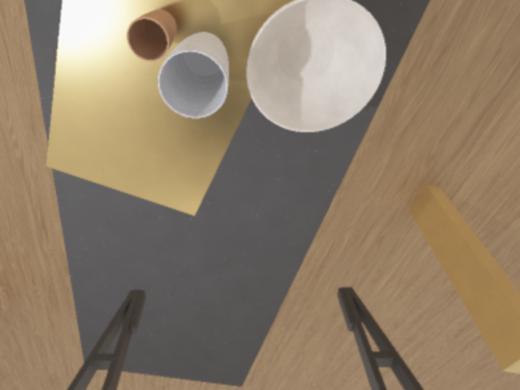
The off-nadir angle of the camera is 39 deg.
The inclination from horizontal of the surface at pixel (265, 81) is 55 deg.
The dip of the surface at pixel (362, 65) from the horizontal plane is 61 deg.
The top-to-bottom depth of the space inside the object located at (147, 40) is 69 millimeters.
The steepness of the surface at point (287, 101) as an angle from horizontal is 55 deg.
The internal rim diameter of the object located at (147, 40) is 48 millimeters.
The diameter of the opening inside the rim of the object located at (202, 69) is 78 millimeters.
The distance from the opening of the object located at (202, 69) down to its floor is 122 millimeters.
